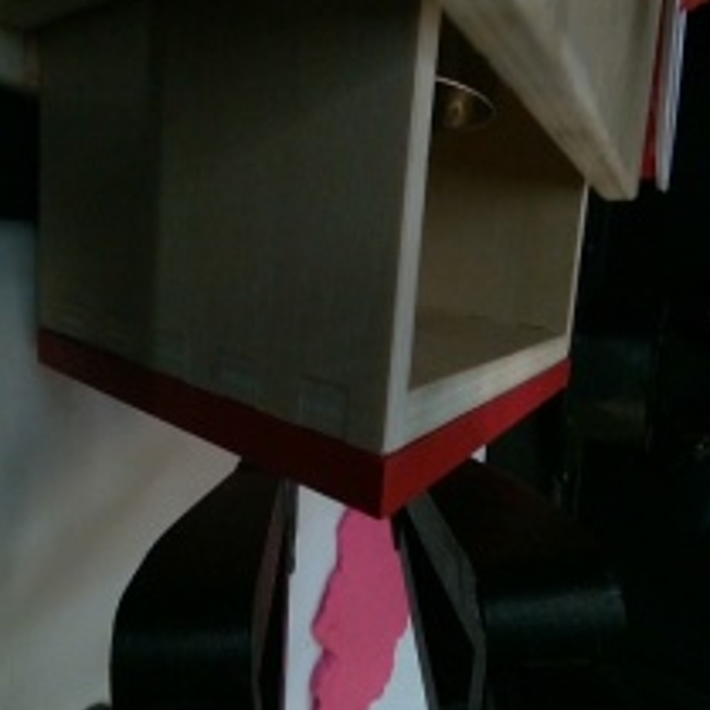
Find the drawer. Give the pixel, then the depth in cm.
(232, 246), 8.1 centimetres
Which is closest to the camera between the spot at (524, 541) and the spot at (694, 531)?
the spot at (524, 541)
